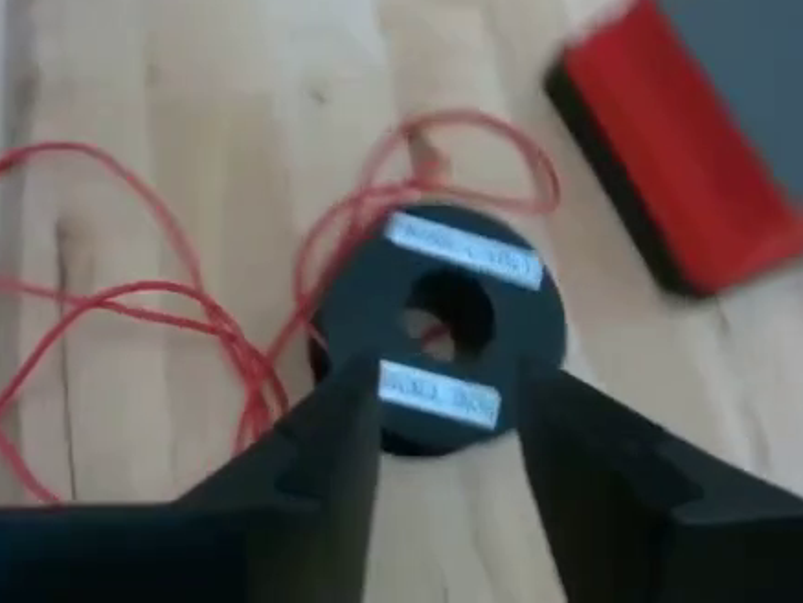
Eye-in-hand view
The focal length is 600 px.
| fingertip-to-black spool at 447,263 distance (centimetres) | 5.7 |
